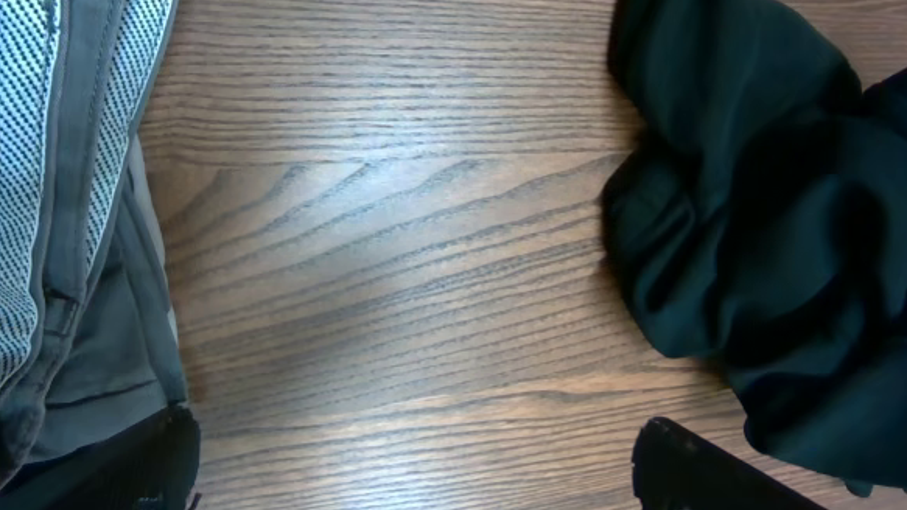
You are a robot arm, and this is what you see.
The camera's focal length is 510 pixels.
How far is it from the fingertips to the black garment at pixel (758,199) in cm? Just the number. 21.5
